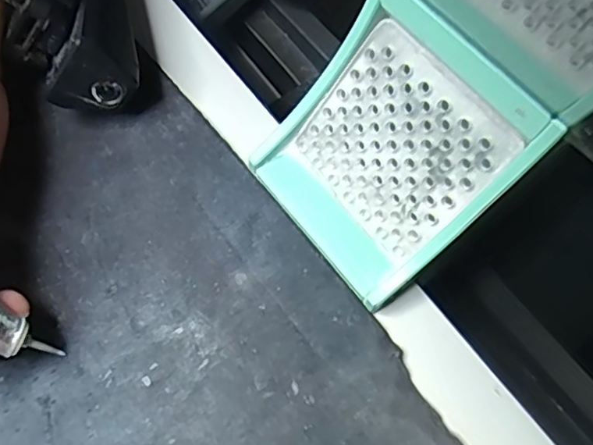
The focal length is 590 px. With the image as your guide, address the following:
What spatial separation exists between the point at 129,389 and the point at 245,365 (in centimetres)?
4.1

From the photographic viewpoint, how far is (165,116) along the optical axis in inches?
9.60

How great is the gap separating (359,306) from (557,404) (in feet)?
0.554

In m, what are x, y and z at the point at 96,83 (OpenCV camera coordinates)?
(-0.076, -0.052, 0.215)

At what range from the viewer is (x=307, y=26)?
384mm

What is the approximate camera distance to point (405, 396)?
8.19 inches

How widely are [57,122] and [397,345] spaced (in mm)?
164

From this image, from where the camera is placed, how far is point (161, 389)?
206 millimetres

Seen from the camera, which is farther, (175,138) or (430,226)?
(175,138)

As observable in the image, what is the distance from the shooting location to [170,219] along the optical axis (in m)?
0.227

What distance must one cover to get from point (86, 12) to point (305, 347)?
0.147m

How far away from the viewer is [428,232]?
8.21 inches

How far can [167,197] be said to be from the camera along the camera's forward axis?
0.756ft

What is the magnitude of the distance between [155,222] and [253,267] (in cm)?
4.2

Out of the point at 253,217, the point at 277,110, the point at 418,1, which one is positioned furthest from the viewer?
the point at 277,110

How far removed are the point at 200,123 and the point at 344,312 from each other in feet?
0.318

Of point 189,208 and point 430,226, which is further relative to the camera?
point 189,208

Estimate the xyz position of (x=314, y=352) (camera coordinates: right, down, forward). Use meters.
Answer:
(0.006, 0.046, 0.211)

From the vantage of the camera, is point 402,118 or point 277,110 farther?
point 277,110

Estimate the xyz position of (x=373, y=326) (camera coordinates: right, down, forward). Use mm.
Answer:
(27, 37, 216)

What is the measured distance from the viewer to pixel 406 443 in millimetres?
202

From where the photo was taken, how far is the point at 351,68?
21.0cm

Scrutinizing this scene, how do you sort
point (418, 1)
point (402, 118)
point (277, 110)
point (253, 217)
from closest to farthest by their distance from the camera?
point (418, 1) < point (402, 118) < point (253, 217) < point (277, 110)
